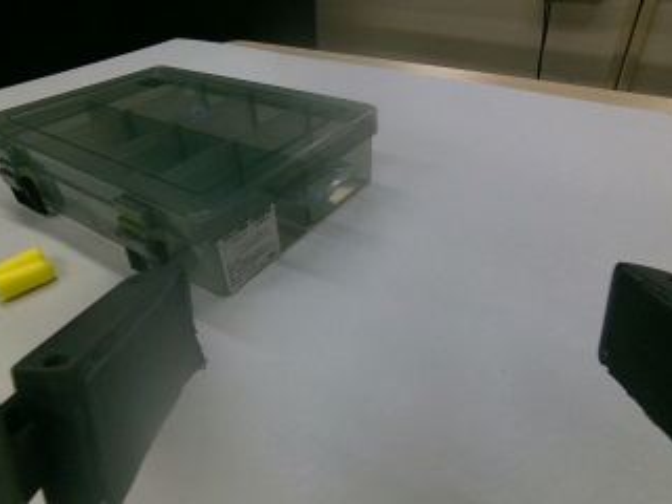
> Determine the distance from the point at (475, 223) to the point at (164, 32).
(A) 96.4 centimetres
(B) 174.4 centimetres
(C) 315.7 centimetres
(A) 96.4 centimetres
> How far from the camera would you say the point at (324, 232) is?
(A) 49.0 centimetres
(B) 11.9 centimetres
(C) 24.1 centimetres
(C) 24.1 centimetres
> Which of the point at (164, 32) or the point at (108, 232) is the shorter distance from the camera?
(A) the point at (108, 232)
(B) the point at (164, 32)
(A) the point at (108, 232)
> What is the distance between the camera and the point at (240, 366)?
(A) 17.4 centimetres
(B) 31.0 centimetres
(A) 17.4 centimetres
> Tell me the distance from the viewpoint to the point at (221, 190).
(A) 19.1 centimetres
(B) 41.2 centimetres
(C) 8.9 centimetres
(A) 19.1 centimetres
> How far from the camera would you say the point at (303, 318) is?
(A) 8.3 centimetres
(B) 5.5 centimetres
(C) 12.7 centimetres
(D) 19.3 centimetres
(D) 19.3 centimetres
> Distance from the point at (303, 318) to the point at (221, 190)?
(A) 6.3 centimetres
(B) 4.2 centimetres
(A) 6.3 centimetres
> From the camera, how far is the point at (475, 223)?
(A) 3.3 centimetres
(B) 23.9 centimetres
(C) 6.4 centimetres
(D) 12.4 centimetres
(B) 23.9 centimetres
